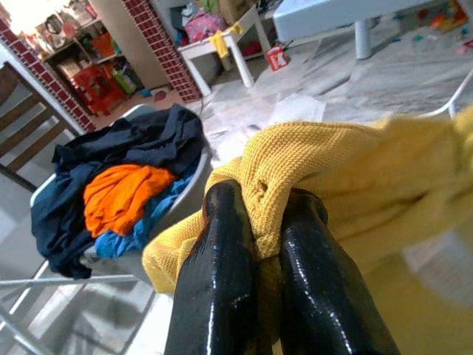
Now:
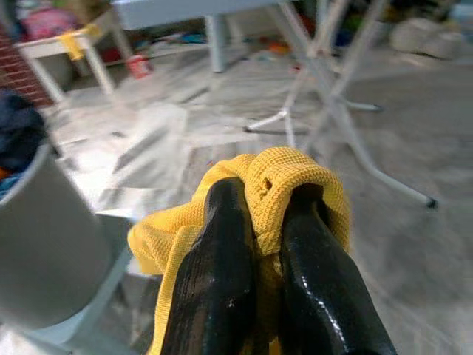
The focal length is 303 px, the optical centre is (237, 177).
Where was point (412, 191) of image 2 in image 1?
out of view
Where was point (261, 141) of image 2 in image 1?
hidden
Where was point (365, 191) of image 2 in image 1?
out of view
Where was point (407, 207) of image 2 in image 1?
out of view
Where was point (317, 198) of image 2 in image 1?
on the gripper
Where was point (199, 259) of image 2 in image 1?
on the gripper
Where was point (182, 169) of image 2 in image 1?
hidden
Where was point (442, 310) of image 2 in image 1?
out of view
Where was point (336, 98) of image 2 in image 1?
out of view
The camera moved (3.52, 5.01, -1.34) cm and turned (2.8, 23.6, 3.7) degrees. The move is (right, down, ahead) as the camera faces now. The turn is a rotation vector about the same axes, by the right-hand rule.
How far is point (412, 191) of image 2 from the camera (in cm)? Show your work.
Same point in image 1: out of view, so can't triangulate
Depth ≈ 91.7 cm
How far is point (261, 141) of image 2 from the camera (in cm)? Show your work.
Same point in image 1: hidden, so can't triangulate
Depth ≈ 130.3 cm
